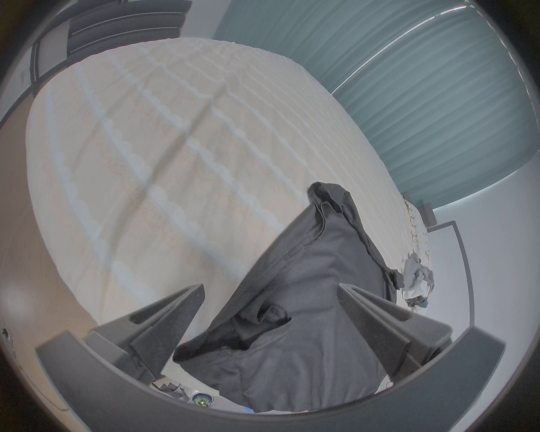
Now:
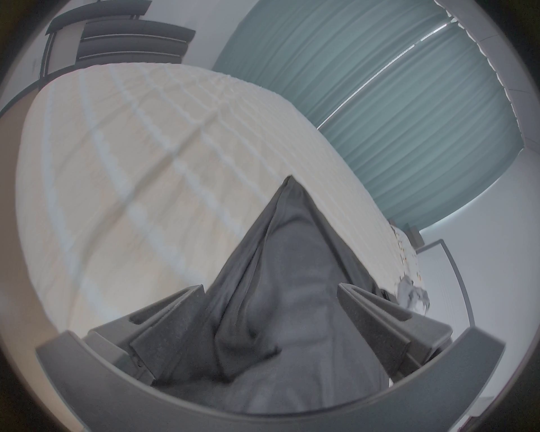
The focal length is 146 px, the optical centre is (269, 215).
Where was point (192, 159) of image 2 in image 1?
[204, 136]
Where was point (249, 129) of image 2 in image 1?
[259, 99]
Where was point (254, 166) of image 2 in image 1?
[267, 138]
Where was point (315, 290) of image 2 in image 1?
[324, 260]
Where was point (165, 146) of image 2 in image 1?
[176, 126]
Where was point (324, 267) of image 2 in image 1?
[334, 239]
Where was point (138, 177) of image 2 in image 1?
[153, 160]
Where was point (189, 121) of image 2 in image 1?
[197, 97]
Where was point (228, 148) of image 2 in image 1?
[239, 121]
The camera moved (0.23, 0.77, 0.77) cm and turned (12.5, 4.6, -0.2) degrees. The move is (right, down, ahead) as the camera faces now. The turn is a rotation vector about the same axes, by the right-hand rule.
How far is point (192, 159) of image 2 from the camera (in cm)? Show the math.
Match in image 1: (204, 136)
Lens distortion: too large to triangulate
Estimated depth ≈ 17.5 cm
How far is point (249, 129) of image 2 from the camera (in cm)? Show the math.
Match in image 1: (259, 99)
Lens distortion: too large to triangulate
Estimated depth ≈ 31.2 cm
